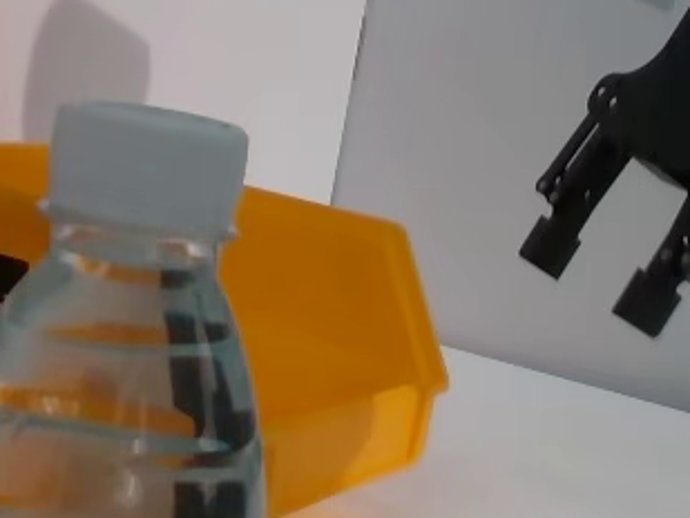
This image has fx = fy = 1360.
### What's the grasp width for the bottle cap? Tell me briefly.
About 2.0 centimeters across.

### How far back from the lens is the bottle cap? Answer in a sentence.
I'd say 21.8 centimeters.

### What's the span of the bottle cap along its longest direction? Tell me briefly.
Around 3.0 centimeters, longest side.

